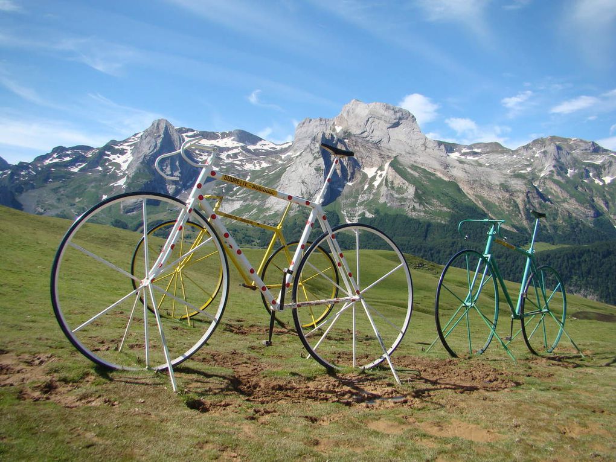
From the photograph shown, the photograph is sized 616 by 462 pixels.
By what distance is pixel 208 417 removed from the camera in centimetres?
505

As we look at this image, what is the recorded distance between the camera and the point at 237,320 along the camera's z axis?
1248 centimetres

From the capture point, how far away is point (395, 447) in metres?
4.84

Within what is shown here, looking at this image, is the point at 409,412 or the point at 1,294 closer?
the point at 409,412

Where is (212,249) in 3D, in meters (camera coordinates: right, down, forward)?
(-8.99, 1.77, 38.97)

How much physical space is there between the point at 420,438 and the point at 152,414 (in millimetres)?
3297

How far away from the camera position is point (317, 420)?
555cm

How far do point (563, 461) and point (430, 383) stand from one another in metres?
3.10

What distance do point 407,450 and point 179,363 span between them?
3691mm

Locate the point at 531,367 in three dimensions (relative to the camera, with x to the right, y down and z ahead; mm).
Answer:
(5518, 3375, 10195)

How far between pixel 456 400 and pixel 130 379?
5.17 metres

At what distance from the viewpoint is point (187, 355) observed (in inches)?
258

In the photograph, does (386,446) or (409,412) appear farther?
(409,412)

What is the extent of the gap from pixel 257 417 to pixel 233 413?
1.05 feet

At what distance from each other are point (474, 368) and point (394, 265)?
71567 mm

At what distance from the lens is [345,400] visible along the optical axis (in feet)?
21.3

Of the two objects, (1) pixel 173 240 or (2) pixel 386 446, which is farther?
(1) pixel 173 240

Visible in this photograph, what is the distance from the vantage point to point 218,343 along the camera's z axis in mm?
8867

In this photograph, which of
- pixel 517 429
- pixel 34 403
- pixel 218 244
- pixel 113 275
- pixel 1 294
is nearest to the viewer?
pixel 34 403

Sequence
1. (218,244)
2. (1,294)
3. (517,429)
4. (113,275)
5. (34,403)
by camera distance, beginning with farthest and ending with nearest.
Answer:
1. (113,275)
2. (1,294)
3. (218,244)
4. (517,429)
5. (34,403)

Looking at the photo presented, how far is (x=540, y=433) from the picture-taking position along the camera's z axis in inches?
221

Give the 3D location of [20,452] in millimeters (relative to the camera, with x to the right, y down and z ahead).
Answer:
(-2541, 1961, 3648)

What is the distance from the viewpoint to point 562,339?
55.4 ft
